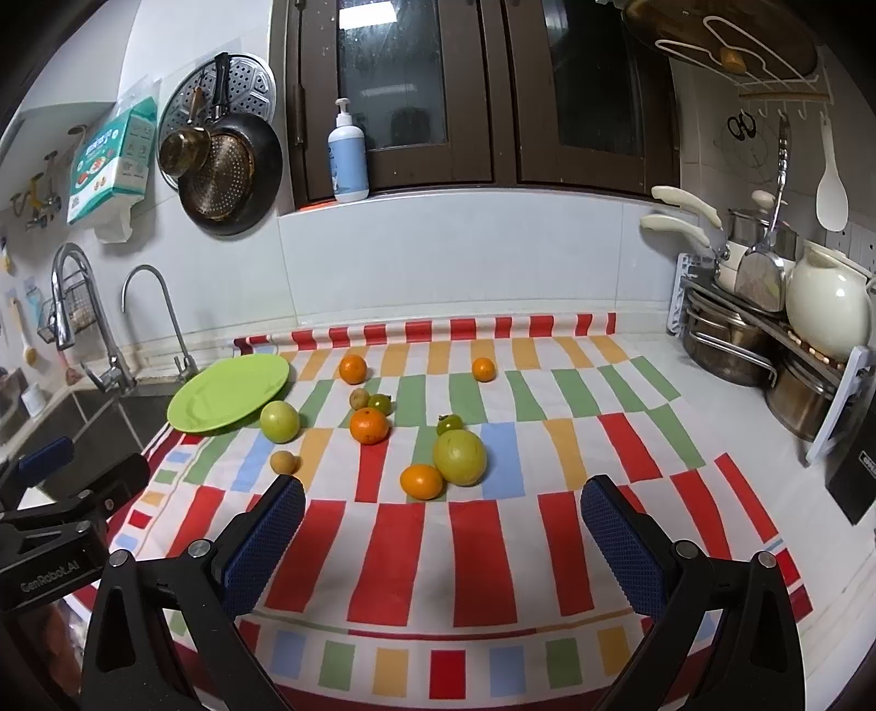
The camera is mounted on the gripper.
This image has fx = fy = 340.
3.3 cm wide hole, the large yellow-green fruit seen at <457, 453> pass or not
True or false?
false
Not the pixel distance, the real one: how far is the large yellow-green fruit seen at <457, 453> from the lime-green plate seen at <232, 388>? I need it in cm. Leave out the unit.
40.5
How far does the camera sit from the lime-green plate? I need it in cm. Leave out the unit.
47.5
